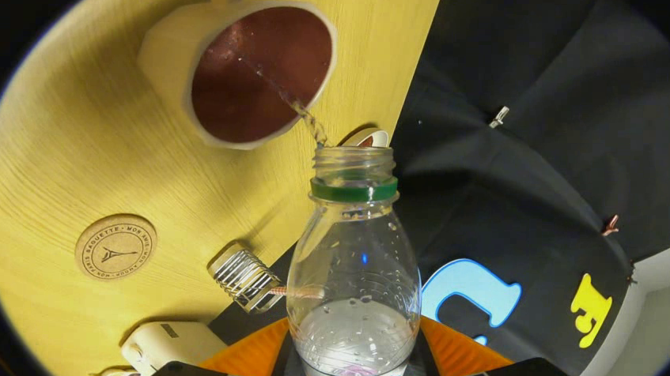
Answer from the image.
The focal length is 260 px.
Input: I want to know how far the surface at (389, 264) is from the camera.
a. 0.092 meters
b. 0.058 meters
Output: a.
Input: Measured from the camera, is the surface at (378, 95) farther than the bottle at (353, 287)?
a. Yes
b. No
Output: a.
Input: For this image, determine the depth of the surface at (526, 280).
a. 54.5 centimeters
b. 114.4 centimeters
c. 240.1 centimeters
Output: a.
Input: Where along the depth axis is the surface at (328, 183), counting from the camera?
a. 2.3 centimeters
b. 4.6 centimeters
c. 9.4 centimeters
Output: c.
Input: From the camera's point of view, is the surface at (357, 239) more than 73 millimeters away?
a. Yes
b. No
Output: a.
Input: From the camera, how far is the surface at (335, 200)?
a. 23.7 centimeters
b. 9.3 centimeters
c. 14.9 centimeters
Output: b.
